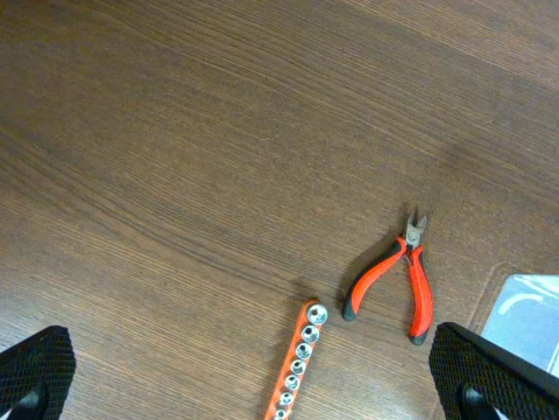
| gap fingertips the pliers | 10.3 in |
